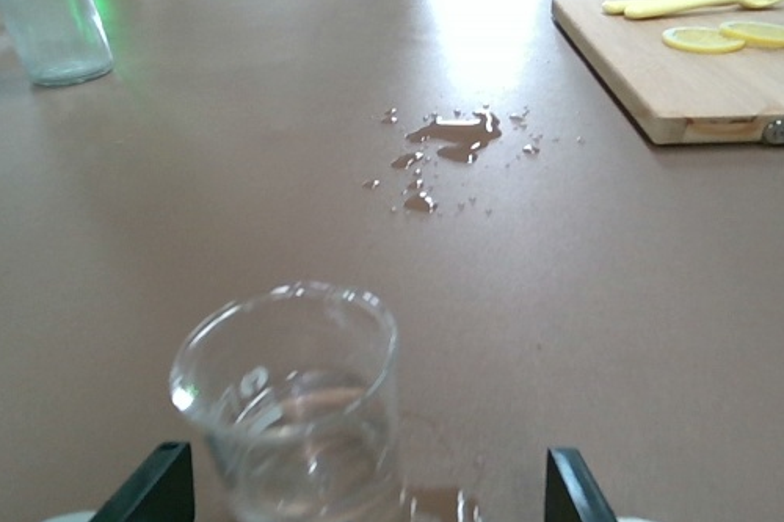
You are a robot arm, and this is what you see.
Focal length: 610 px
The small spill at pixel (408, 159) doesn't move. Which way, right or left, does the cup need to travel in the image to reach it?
Right

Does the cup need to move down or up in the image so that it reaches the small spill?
Up

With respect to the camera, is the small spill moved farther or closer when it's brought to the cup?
Closer

